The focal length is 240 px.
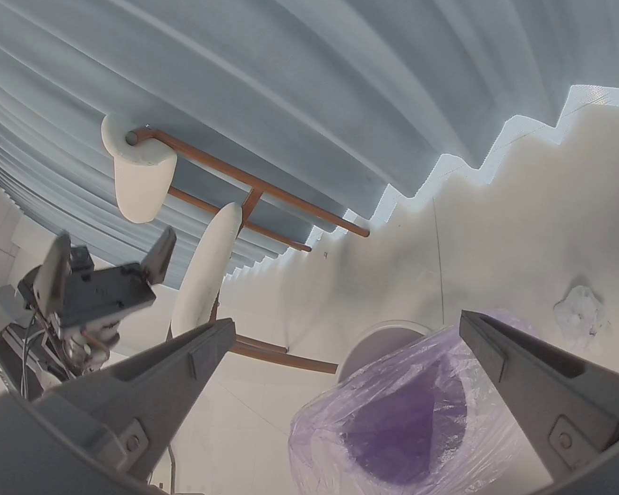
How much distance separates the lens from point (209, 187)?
2.734ft

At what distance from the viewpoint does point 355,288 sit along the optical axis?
77.9 cm

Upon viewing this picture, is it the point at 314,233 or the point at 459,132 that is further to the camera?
the point at 314,233

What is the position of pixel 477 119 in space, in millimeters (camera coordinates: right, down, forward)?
(362, -271, 405)

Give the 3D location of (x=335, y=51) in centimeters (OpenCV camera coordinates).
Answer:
(4.1, -38.5, 38.8)

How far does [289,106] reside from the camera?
1.440 ft

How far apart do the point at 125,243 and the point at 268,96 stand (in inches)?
82.14

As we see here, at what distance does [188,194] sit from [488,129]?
0.92 m

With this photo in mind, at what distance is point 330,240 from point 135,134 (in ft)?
2.48

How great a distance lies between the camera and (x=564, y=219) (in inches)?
12.41

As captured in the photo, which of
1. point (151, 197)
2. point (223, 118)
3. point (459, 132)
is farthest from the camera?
point (151, 197)

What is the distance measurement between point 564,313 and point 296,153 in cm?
67.0

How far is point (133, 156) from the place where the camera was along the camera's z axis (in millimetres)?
403

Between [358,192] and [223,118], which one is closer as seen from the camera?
[223,118]

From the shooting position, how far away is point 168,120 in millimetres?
599

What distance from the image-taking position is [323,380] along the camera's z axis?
0.75 metres

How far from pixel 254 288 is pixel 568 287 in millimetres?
1431

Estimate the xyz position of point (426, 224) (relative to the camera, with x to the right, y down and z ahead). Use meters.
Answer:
(0.319, -0.056, 0.621)

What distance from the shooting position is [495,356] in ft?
0.21

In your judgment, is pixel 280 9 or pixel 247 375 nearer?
pixel 280 9

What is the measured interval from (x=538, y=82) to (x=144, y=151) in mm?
784

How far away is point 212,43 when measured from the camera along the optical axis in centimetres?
33.5

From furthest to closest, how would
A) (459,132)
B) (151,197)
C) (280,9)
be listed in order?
(151,197), (459,132), (280,9)
